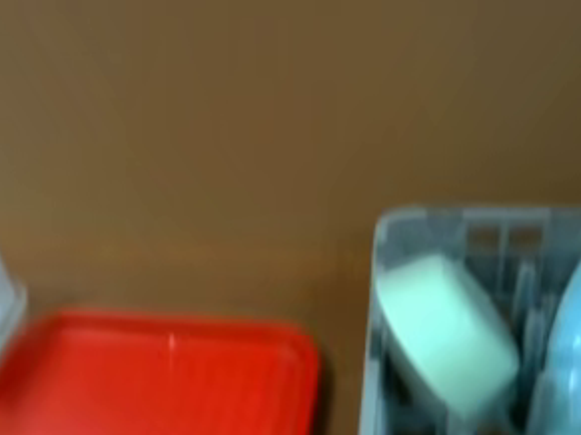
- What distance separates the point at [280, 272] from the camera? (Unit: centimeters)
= 65.7
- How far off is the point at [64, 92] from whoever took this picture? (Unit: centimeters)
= 63.2
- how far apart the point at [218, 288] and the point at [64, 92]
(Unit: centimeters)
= 24.7
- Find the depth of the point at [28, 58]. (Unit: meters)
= 0.616
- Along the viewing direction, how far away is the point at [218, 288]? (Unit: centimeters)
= 64.8
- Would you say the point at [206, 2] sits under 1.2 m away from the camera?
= yep
